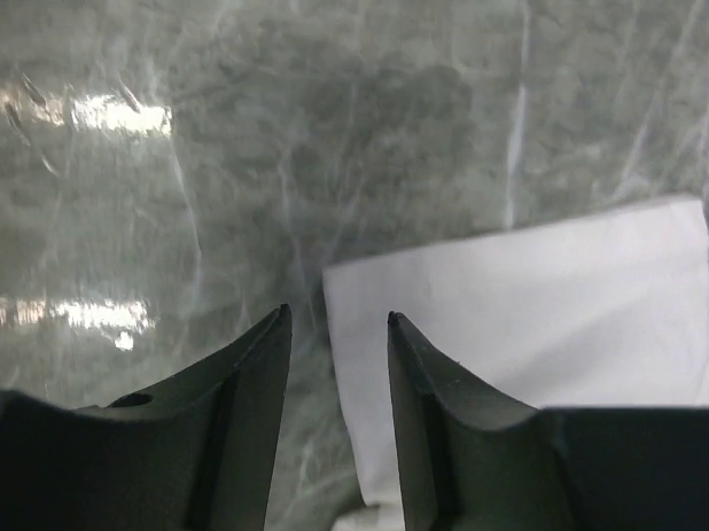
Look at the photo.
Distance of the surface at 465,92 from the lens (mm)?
The depth is 165 mm.

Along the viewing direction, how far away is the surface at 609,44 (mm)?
The camera is 175 mm from the surface at 609,44.

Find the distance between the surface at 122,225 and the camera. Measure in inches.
Roughly 5.7 in from the viewpoint.

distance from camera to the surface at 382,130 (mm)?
Looks like 161 mm.

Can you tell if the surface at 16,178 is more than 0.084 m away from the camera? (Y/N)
Y

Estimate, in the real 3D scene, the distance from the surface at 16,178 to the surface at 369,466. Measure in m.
Just about 0.171 m.

